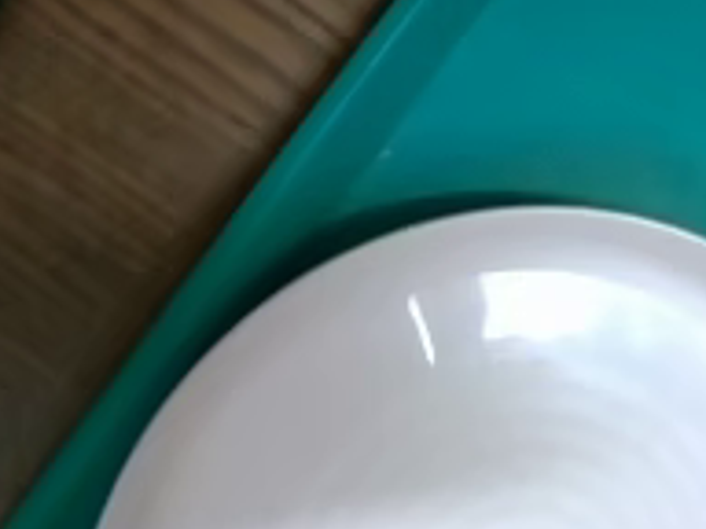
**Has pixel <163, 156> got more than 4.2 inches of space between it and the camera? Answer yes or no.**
Yes.

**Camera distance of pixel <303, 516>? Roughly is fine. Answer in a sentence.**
Measured from the camera, pixel <303, 516> is 10 inches away.

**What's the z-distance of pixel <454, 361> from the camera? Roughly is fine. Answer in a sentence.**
Measured from the camera, pixel <454, 361> is 10 inches away.

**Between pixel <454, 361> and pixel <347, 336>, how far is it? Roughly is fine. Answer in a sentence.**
Between pixel <347, 336> and pixel <454, 361>, the distance is 1 inch.

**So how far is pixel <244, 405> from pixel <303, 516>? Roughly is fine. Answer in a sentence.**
Measured point to point, pixel <244, 405> and pixel <303, 516> are 1 inch apart.

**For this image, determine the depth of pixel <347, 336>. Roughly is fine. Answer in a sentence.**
Measured from the camera, pixel <347, 336> is 10 inches away.

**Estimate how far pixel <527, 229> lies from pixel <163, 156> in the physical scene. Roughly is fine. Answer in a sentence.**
The 3D distance between pixel <163, 156> and pixel <527, 229> comes to 3 inches.

